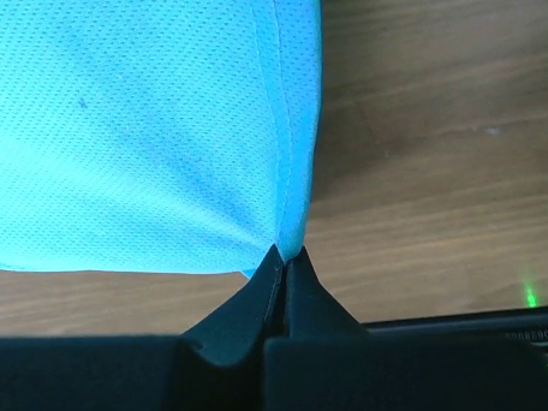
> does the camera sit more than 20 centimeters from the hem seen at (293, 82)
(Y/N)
N
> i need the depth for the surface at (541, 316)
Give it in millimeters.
The camera sees the surface at (541, 316) at a depth of 217 millimeters.
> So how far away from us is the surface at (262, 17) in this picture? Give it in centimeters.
The surface at (262, 17) appears at a camera distance of 10.8 centimeters.
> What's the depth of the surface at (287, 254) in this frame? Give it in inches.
From the viewpoint of this photo, the surface at (287, 254) is 5.4 inches away.
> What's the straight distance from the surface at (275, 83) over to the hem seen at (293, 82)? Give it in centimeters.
From the surface at (275, 83) to the hem seen at (293, 82) it is 0.5 centimeters.
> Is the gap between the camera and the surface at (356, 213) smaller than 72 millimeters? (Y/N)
N
